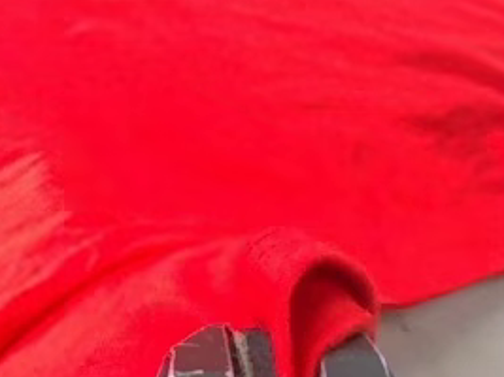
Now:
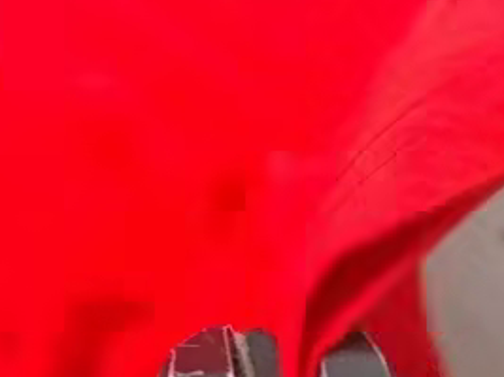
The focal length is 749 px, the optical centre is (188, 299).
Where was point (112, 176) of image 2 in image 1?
out of view
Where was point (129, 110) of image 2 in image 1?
out of view
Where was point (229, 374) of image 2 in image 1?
on the gripper
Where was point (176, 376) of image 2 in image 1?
on the gripper
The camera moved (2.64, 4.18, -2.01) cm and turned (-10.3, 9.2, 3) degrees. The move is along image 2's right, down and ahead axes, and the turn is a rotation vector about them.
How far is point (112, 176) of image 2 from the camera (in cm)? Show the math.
In image 1: out of view, so can't triangulate
Depth ≈ 19.0 cm
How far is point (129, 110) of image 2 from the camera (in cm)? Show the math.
In image 1: out of view, so can't triangulate
Depth ≈ 20.3 cm
